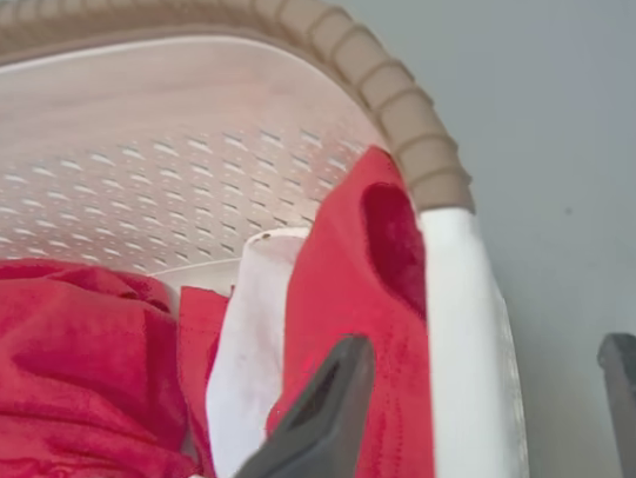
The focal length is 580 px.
So how far away from us is the point at column 447, row 17 in this picture?
A) 26.4 centimeters B) 67.1 centimeters C) 42.1 centimeters D) 106.9 centimeters
Answer:
A
Compute the depth of the point at column 596, row 265 in camera coordinates.
A) 20.5 centimeters B) 32.1 centimeters C) 8.4 centimeters D) 13.1 centimeters
Answer:
A
Estimate depth: the point at column 160, row 154.
A) 83.4 centimeters B) 170.5 centimeters C) 40.8 centimeters D) 20.0 centimeters
Answer:
D
How far off is the point at column 557, row 352 from whoever took this picture?
A) 86.9 centimeters B) 20.5 centimeters C) 42.2 centimeters
Answer:
B
